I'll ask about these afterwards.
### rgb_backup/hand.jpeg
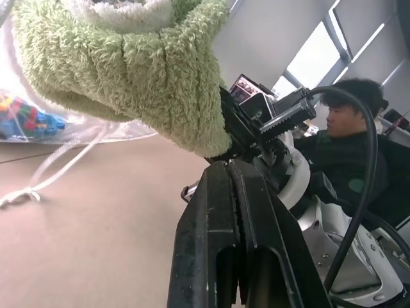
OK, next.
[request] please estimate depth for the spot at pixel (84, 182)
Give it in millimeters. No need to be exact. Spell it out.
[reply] two hundred seventy-two millimetres
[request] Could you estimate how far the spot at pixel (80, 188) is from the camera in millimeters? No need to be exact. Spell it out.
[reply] two hundred sixty-three millimetres
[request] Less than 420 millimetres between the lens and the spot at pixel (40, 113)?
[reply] yes
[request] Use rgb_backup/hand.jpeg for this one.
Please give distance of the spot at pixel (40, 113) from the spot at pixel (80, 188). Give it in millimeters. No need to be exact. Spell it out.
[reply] one hundred one millimetres
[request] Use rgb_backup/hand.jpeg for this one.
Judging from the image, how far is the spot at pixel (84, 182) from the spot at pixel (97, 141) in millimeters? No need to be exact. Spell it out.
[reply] eighty-nine millimetres
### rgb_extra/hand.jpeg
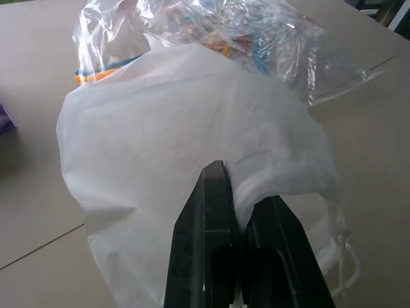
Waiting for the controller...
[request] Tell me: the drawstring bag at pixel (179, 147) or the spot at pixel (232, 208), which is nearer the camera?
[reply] the spot at pixel (232, 208)
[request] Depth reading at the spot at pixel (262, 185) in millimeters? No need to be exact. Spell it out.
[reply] sixty-six millimetres
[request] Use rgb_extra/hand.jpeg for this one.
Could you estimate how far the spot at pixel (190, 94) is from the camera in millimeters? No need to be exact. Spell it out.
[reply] one hundred thirty millimetres
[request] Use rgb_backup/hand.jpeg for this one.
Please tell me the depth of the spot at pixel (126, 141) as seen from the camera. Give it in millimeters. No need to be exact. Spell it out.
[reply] three hundred ninety-one millimetres
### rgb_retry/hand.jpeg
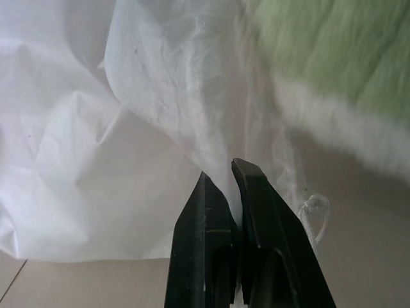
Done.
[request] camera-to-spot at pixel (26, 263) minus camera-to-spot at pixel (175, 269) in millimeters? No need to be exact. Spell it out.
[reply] one hundred thirty millimetres
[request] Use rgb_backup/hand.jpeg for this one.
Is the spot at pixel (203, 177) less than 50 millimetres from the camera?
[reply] no
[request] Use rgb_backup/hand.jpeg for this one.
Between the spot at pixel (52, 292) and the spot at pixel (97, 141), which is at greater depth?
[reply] the spot at pixel (97, 141)
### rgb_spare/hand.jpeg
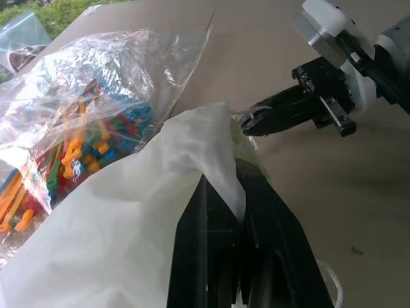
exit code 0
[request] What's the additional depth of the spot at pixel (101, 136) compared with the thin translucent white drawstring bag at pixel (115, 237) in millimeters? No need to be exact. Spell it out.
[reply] one hundred forty-eight millimetres
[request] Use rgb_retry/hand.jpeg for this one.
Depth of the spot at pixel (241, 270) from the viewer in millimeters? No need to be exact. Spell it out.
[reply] sixty-five millimetres
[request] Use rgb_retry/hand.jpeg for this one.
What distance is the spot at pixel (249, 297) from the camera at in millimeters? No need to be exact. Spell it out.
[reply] sixty-five millimetres
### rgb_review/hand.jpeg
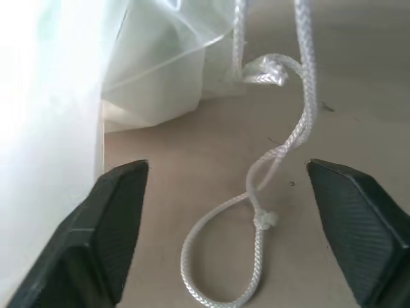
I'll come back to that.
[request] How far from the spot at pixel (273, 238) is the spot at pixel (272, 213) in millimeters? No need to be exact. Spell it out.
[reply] twelve millimetres
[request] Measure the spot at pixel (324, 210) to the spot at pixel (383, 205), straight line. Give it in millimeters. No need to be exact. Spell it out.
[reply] twenty-six millimetres
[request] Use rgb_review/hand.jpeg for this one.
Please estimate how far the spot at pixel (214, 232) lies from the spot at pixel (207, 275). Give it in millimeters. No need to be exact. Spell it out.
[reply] twenty millimetres
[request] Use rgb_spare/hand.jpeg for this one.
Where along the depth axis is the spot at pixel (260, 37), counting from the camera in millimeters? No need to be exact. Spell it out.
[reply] three hundred sixty-nine millimetres
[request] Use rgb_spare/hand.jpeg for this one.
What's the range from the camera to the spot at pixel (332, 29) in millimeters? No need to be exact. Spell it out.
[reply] one hundred sixty-nine millimetres
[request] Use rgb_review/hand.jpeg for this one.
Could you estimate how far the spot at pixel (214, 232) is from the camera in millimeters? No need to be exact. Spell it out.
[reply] one hundred twenty-three millimetres
